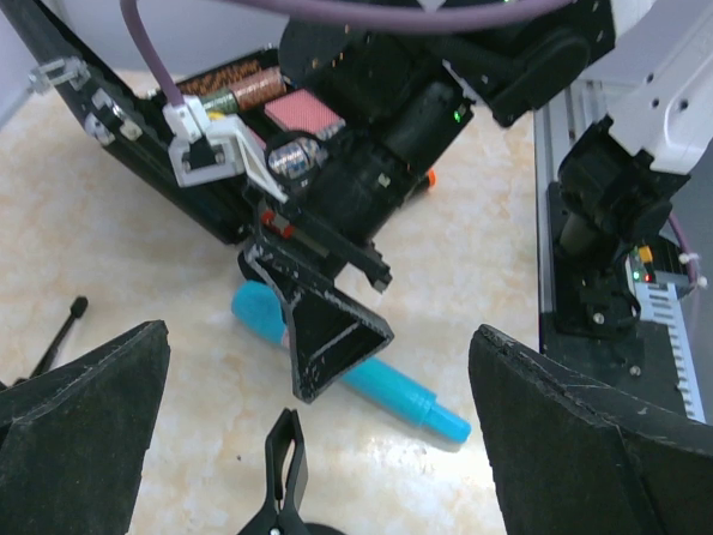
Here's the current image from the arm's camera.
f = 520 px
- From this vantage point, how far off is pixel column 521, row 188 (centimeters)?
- It's roughly 62.1 centimeters from the lens.
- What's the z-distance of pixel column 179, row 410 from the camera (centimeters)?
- I'd say 44.7 centimeters.
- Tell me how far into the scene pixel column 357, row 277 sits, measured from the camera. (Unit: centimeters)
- Around 53.7 centimeters.
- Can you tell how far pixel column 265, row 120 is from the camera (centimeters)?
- Looks like 66.3 centimeters.
